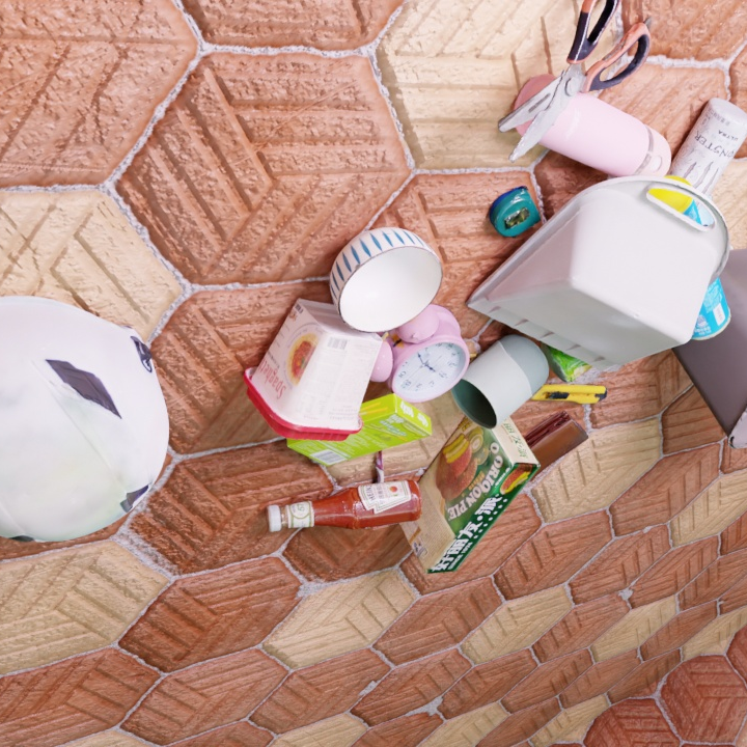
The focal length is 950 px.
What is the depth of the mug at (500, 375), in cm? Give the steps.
Edge pixels: (463, 412), (539, 347)
Physical size ~ 12.8 cm
Apparent size = sqrt((539 - 463)**2 + (412 - 347)**2) = 100 px
Depth = focal length * physical size / apparent size = 950 * 12.8 / 100 = 121.6 cm
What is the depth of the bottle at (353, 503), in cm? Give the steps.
Edge pixels: (267, 517), (421, 499)
Physical size ~ 20.8 cm
Apparent size = sqrt((421 - 267)**2 + (517 - 499)**2) = 155 px
Depth = focal length * physical size / apparent size = 950 * 20.8 / 155 = 127.5 cm
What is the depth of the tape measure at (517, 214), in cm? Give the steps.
Edge pixels: (490, 223), (535, 202)
Physical size ~ 5.4 cm
Apparent size = sqrt((535 - 490)**2 + (223 - 202)**2) = 50 px
Depth = focal length * physical size / apparent size = 950 * 5.4 / 50 = 102.6 cm
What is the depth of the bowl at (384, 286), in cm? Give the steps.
Edge pixels: (329, 279), (441, 279)
Physical size ~ 11.6 cm
Apparent size = 441 - 329 = 112 px
Depth = focal length * physical size / apparent size = 950 * 11.6 / 112 = 98.4 cm
